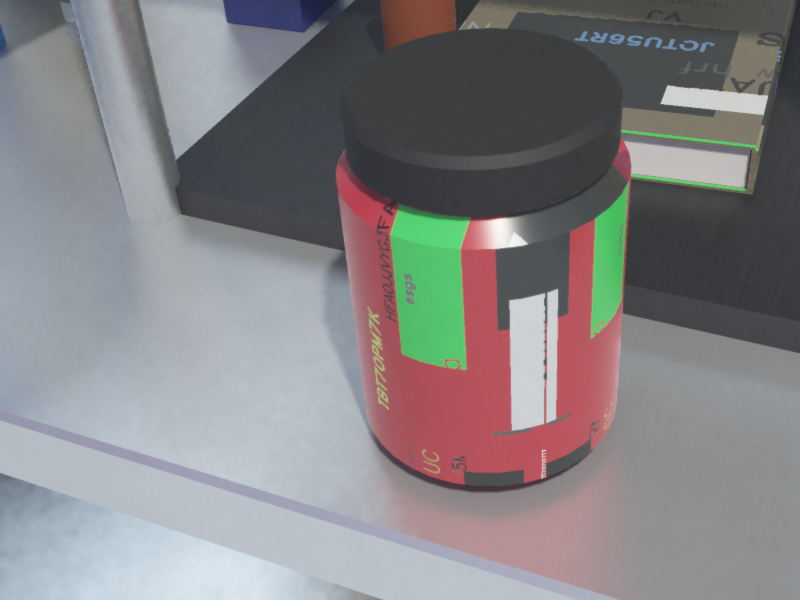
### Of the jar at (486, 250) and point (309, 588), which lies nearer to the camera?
jar at (486, 250)

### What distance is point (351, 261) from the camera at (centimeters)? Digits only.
26.7

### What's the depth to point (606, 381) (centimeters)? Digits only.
28.3

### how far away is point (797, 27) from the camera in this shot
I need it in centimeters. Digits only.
45.7

